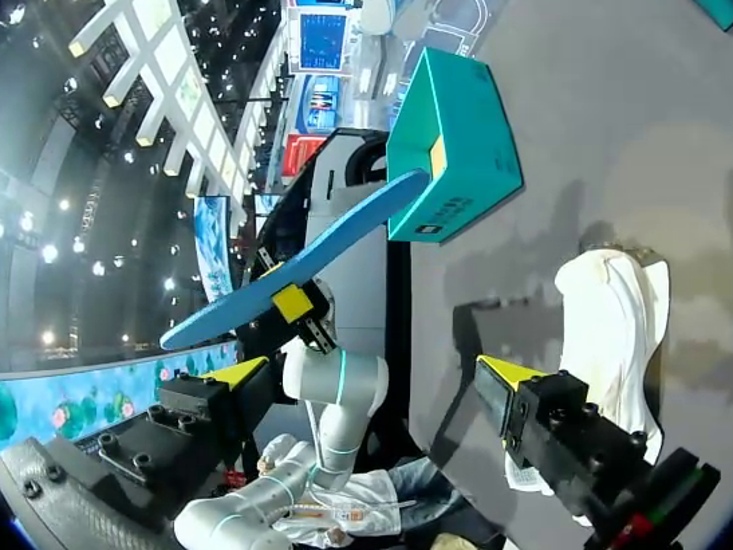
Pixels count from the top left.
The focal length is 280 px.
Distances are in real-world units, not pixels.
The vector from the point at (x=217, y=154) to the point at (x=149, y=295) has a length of 3.81 m.
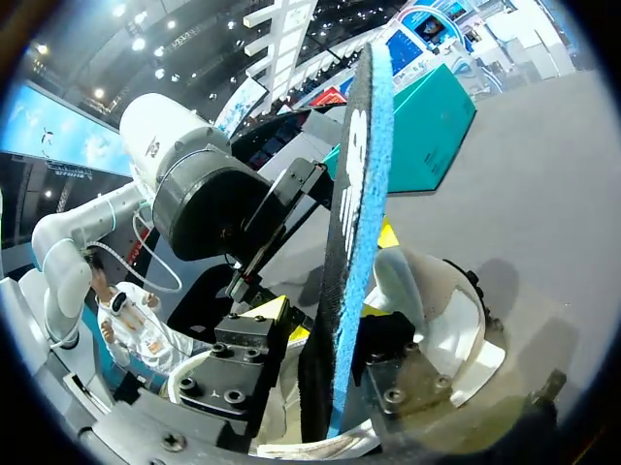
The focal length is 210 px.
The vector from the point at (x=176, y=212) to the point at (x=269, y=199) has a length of 0.07 m.
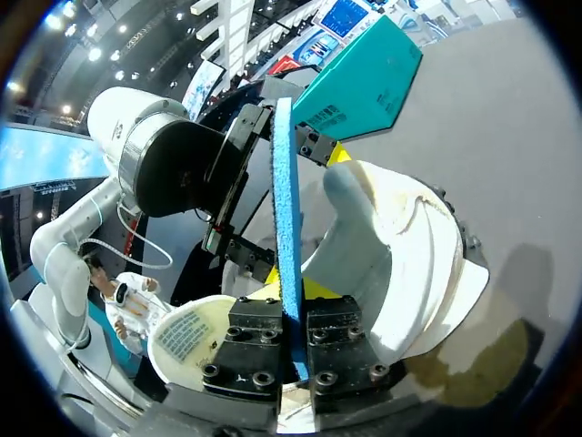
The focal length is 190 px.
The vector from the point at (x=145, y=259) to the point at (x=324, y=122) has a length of 3.06 m.
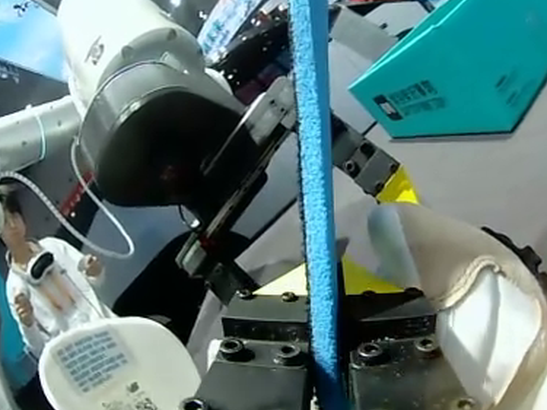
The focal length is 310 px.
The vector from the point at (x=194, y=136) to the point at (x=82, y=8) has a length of 0.19 m.
